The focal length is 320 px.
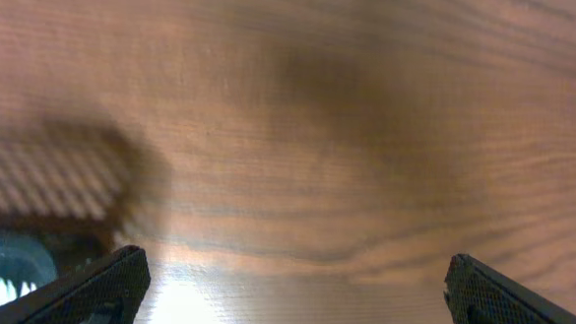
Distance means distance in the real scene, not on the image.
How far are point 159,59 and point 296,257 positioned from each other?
185mm

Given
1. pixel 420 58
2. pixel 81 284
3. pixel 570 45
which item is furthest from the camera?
pixel 570 45

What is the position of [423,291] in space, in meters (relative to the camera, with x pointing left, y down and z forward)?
(-0.113, 0.108, 0.263)

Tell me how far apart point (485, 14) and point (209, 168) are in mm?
278

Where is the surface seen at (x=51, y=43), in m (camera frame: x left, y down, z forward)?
(0.171, -0.086, 0.232)

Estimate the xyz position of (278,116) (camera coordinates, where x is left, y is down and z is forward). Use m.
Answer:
(0.008, -0.036, 0.253)

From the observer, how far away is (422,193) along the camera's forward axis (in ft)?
0.875

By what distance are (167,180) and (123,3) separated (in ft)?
0.451

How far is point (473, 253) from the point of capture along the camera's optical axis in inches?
10.65

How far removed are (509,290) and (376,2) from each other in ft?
0.843

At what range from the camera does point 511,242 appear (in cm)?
27.6

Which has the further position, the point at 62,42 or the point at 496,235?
the point at 496,235

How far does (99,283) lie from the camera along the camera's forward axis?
0.252 ft

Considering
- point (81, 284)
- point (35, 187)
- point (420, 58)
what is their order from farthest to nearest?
point (420, 58) > point (35, 187) > point (81, 284)

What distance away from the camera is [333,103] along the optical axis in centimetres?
25.9

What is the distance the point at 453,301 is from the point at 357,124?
0.184 m

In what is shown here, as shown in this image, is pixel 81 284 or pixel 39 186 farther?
pixel 39 186

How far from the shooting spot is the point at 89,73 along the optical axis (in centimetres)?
23.5

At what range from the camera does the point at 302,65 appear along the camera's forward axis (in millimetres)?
256

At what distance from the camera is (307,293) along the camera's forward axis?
0.251m

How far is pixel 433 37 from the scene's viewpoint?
0.272 metres

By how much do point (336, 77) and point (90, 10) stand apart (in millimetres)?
192

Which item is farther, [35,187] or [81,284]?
[35,187]
